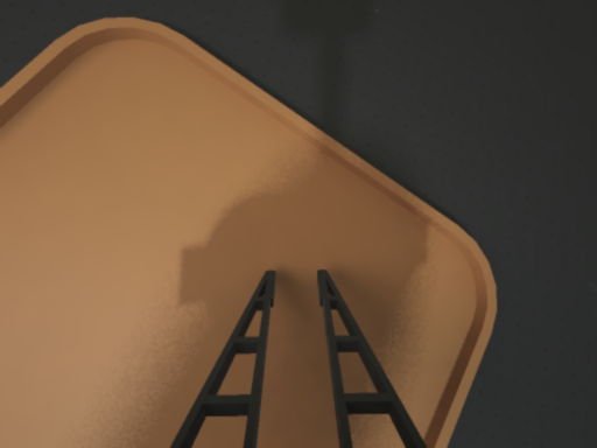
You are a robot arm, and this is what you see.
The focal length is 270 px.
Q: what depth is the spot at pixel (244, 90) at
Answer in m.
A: 0.169
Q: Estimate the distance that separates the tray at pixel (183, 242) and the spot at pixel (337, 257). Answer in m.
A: 0.090
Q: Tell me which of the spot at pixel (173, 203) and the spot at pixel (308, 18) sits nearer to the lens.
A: spot at pixel (173, 203)
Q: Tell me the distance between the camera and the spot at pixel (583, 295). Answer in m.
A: 0.200
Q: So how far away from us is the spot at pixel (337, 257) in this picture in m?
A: 0.169
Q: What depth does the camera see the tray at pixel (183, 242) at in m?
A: 0.154
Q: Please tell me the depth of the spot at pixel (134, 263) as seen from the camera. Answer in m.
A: 0.148
